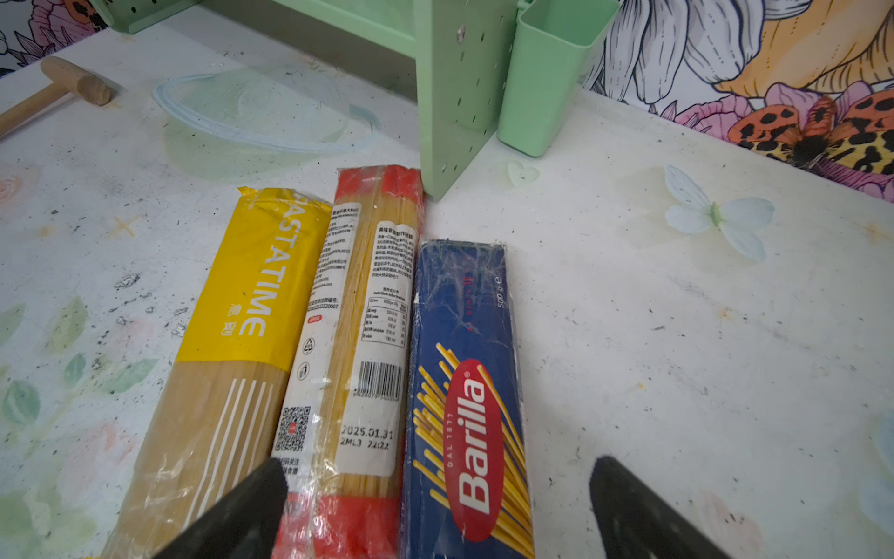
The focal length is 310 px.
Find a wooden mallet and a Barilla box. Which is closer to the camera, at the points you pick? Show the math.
Wooden mallet: pixel (72, 80), depth ≈ 33.1 cm
Barilla box: pixel (467, 499), depth ≈ 15.7 cm
Compare the depths: 15.7 < 33.1
Closer: Barilla box
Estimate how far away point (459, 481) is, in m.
0.161
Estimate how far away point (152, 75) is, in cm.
38.0
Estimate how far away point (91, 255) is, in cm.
26.6
